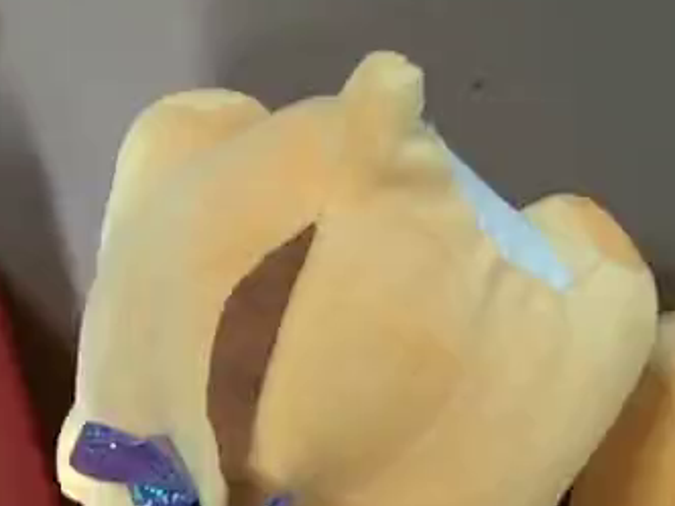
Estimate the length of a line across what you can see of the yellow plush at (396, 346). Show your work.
Actual size ≈ 11.6 cm
Endpoints: (81, 336), (646, 354)
Apparent size = √((646 − 81)² + (354 − 336)²) = 565 px
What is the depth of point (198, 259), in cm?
14.3
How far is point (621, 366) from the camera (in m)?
0.150
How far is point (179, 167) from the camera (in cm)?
16.2
